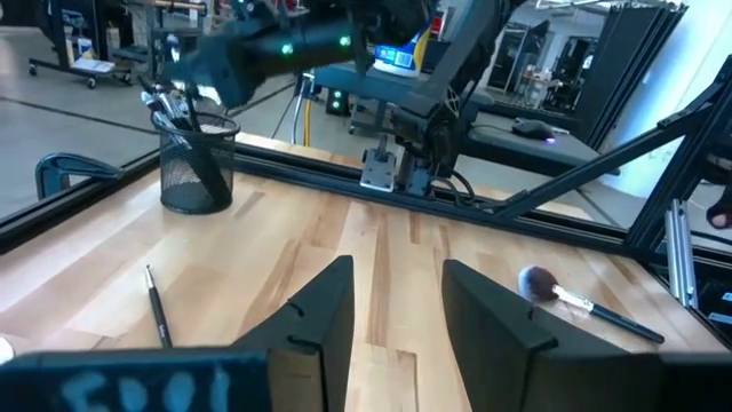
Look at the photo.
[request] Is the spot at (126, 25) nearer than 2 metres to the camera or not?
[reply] No
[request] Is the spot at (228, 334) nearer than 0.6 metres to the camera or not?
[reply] Yes
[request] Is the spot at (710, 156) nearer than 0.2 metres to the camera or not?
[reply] No
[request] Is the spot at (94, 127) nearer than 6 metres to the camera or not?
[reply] Yes
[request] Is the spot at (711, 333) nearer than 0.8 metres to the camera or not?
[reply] Yes
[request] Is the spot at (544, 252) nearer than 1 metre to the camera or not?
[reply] Yes
